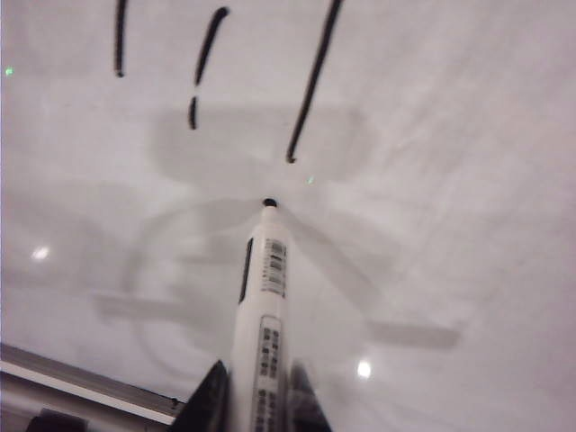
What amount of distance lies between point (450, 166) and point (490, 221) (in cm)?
2.9

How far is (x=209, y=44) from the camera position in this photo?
0.129 m

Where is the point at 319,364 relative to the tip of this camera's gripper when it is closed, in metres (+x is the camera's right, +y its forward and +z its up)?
(0.023, 0.124, -0.043)

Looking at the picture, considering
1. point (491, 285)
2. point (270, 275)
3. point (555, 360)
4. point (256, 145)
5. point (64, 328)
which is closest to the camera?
point (270, 275)

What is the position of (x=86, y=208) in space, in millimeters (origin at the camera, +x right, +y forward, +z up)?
(-89, 178, 3)

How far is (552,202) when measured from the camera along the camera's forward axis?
0.467ft

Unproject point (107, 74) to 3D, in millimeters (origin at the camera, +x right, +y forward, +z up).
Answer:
(-63, 140, 48)

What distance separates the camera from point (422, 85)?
4.98 inches

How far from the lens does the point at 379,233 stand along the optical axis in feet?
0.531

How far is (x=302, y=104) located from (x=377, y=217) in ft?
0.171

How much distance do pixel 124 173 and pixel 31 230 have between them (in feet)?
0.216

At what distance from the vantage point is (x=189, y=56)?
5.22 inches

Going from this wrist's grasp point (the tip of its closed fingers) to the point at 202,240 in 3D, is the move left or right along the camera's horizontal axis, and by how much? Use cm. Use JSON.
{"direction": "left", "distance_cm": 3.1}

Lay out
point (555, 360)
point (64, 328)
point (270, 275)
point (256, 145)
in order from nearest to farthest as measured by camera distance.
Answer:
1. point (270, 275)
2. point (256, 145)
3. point (555, 360)
4. point (64, 328)

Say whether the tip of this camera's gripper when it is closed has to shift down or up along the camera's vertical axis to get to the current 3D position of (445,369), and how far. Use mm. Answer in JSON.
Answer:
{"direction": "down", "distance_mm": 40}

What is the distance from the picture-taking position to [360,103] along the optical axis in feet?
0.435

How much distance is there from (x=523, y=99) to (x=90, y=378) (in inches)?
11.09

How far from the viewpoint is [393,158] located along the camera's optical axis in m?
0.142

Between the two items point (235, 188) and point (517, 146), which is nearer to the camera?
point (517, 146)

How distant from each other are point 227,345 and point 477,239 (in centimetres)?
13.8

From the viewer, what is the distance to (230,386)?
9.0 cm

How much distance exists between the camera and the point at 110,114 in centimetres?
14.9

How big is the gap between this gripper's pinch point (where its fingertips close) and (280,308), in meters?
0.021

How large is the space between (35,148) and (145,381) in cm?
16.0

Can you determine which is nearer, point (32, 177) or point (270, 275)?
point (270, 275)

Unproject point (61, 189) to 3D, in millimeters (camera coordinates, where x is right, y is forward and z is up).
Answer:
(-98, 174, 11)

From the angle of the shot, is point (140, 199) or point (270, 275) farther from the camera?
point (140, 199)
